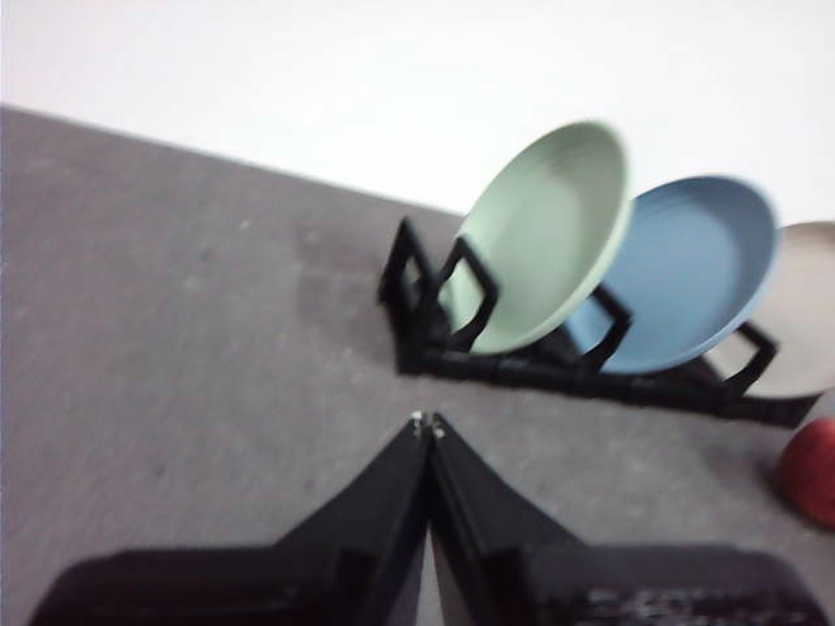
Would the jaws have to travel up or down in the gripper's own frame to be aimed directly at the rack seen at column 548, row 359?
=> down
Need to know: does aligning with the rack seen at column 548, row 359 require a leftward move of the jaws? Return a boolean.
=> false
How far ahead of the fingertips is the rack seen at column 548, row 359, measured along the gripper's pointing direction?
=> 32.9 centimeters
